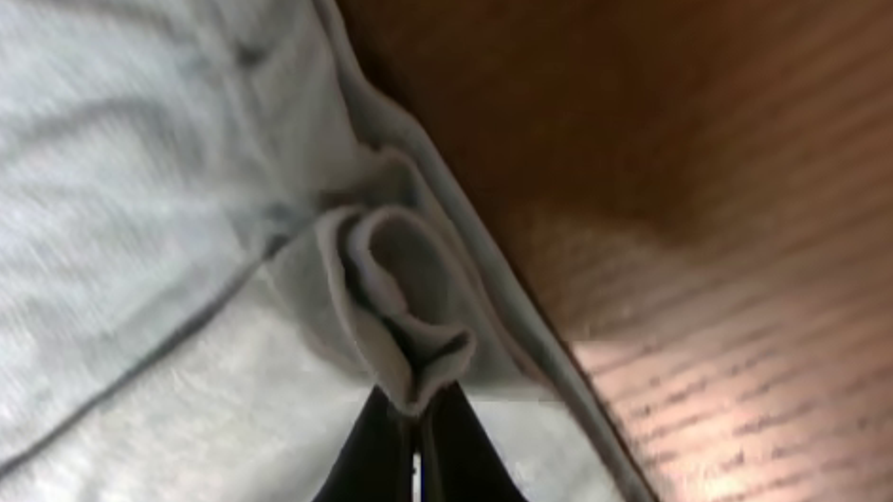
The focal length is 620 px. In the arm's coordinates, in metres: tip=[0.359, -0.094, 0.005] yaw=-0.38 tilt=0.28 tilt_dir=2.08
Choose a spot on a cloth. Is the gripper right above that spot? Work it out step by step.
Cloth: at (145, 251)
Spot straight below the gripper: (434, 359)
Error right in the picture ≈ -0.057 m
Error up in the picture ≈ 0.017 m
Picture right, in the arm's axes = (cos(yaw), sin(yaw)) = (cos(-0.38), sin(-0.38)) = (0.929, -0.371)
Picture up, in the arm's axes = (-sin(yaw), cos(yaw)) = (0.371, 0.929)
Move = error right × picture right + error up × picture up = -0.057 × (0.929, -0.371) + 0.017 × (0.371, 0.929) = (-0.047, 0.037) m
Target = tip + move = (0.359, -0.094) + (-0.047, 0.037) = (0.312, -0.057) m
Distance to move = √((-0.047)² + 0.037²) = 0.060 m
Lined up (within 0.02 m)? 0.060 ≥ 0.02, so no
